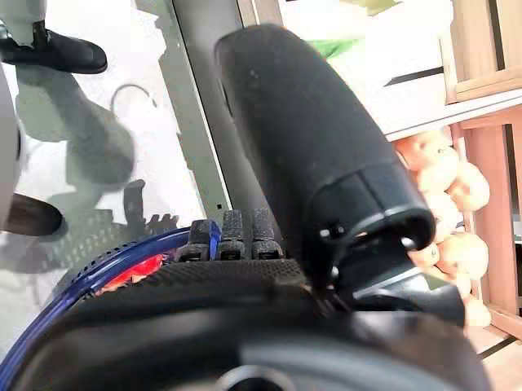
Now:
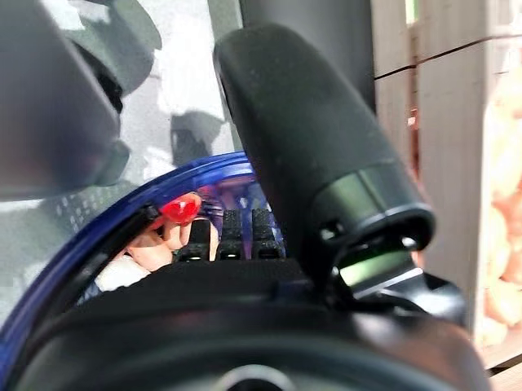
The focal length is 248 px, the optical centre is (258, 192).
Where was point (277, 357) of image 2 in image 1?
on the gripper
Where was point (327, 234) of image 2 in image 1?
on the gripper
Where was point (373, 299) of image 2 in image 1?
on the gripper
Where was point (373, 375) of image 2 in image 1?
on the gripper
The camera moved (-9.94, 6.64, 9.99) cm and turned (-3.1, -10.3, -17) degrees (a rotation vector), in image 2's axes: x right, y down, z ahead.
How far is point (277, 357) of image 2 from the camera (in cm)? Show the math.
Same point in image 1: it moves with the camera, so can't triangulate
Estimated depth ≈ 4.8 cm
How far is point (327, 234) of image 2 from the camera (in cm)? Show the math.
Same point in image 1: it moves with the camera, so can't triangulate
Estimated depth ≈ 5.5 cm
